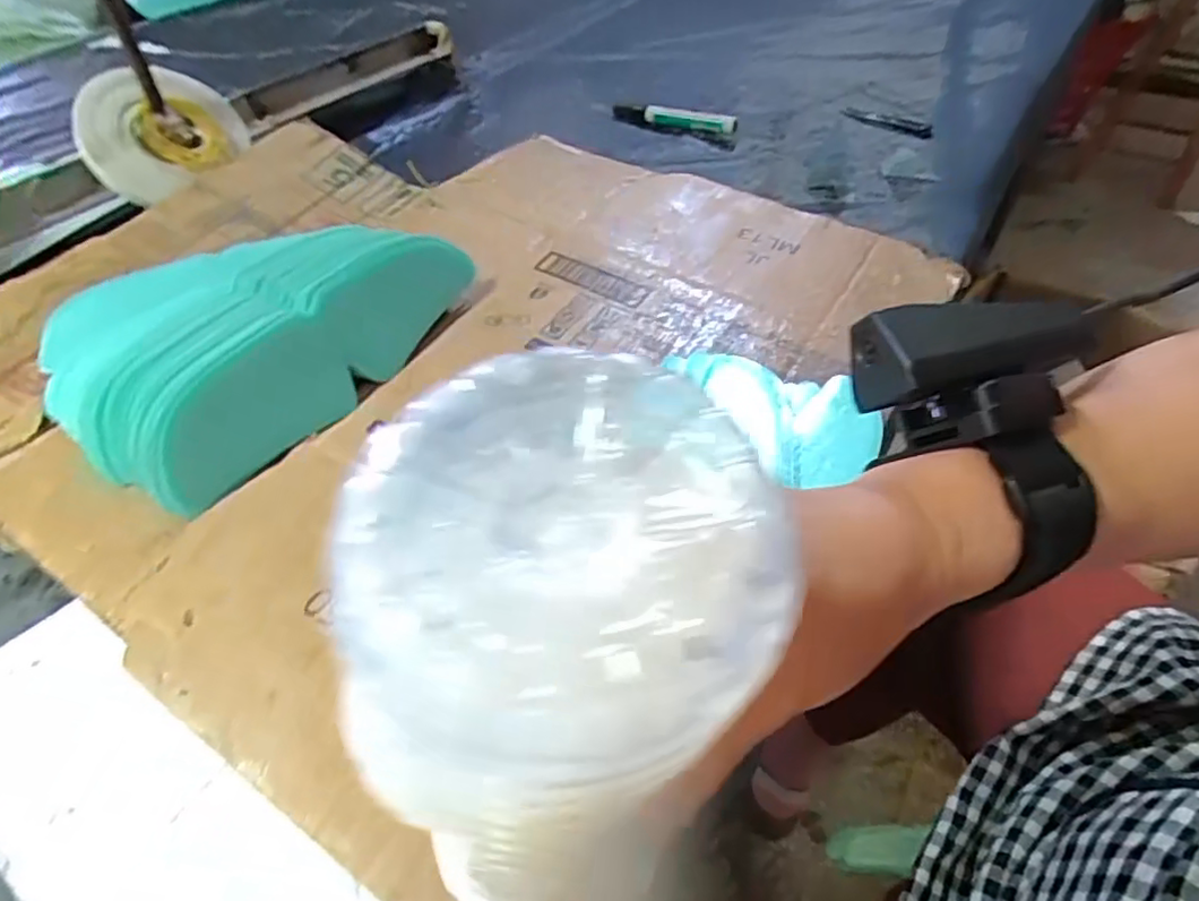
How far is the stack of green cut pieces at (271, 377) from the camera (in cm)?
45.0
